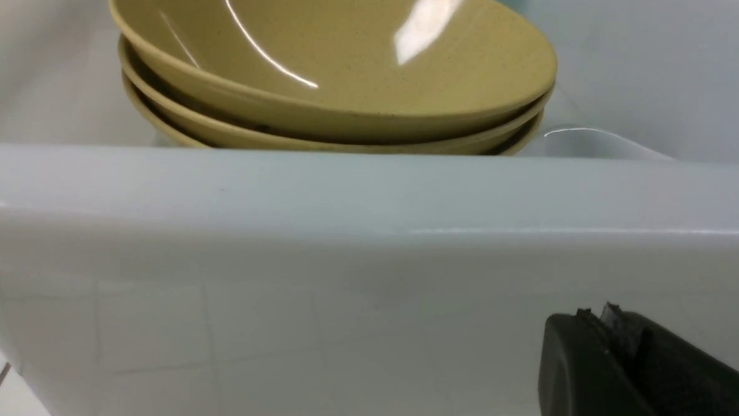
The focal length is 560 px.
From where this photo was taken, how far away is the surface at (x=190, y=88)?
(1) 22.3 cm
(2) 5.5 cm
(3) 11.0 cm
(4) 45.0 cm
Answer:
1
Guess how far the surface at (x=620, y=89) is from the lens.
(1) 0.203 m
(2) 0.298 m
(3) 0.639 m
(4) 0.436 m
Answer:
4
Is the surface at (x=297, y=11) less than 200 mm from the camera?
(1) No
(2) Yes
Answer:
1
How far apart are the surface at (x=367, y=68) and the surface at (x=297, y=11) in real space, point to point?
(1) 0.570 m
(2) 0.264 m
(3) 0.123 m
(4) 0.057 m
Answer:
4
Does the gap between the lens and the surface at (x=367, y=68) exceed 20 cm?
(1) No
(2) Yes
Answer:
2
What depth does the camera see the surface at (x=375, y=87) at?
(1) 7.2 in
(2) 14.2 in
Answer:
2
